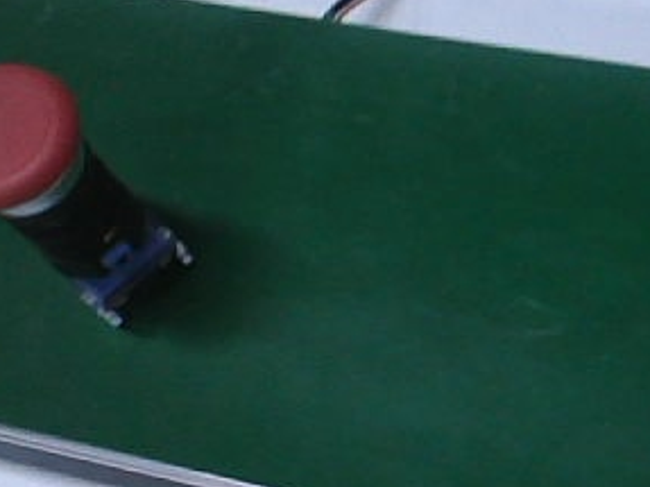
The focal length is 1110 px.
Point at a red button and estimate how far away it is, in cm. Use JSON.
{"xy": [3, 130], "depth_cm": 23.8}
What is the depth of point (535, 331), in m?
0.303
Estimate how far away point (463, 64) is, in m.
0.333
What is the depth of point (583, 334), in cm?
30.1
